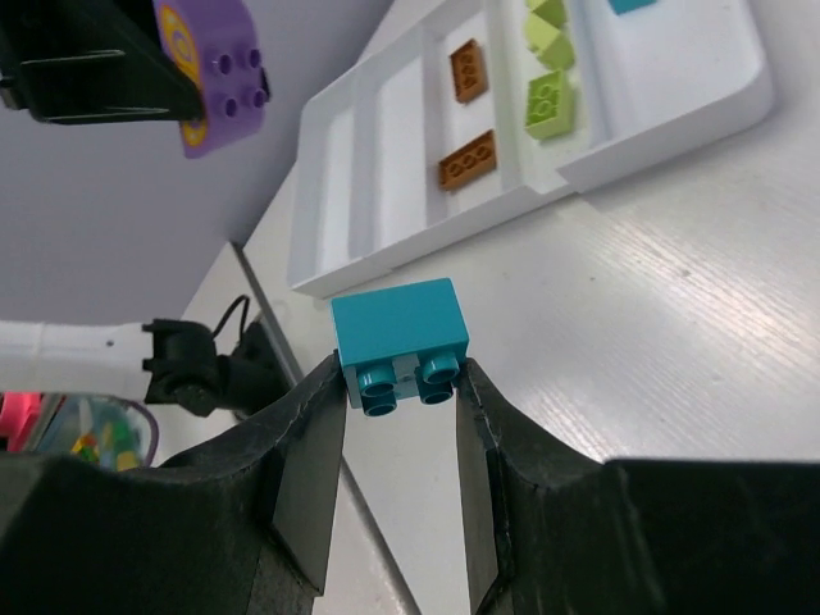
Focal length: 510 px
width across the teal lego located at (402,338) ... 3.2 centimetres.
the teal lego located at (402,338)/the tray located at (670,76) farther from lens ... The tray.
